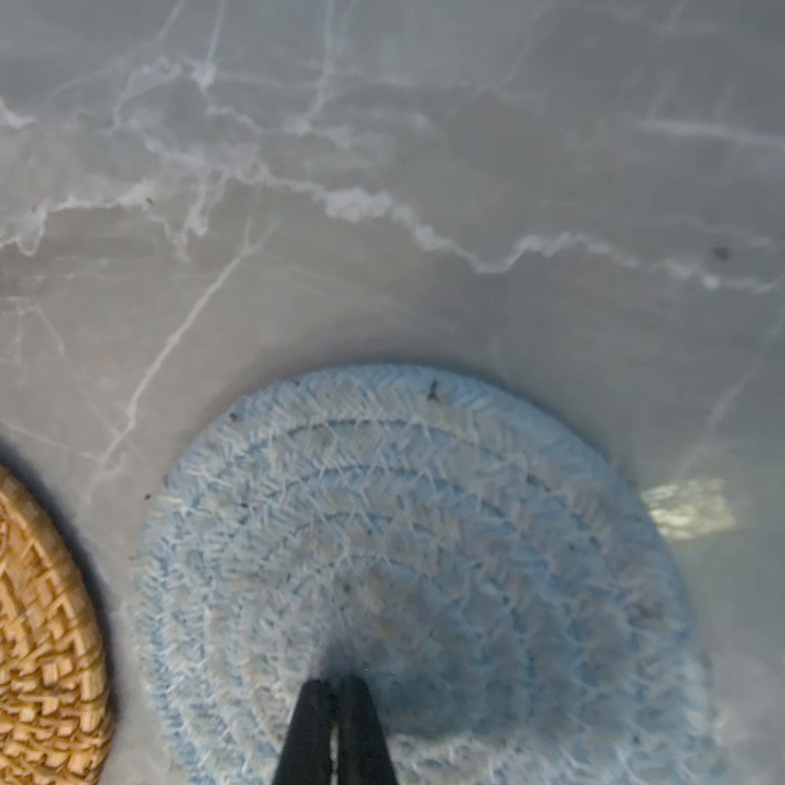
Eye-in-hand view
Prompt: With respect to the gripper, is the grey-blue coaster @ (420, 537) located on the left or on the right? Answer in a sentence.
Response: I'm going with right.

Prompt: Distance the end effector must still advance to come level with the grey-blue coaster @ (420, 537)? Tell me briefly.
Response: The grey-blue coaster @ (420, 537): 0.007 m.

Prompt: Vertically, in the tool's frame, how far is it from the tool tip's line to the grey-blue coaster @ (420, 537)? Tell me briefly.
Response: Just 0.030 m up.

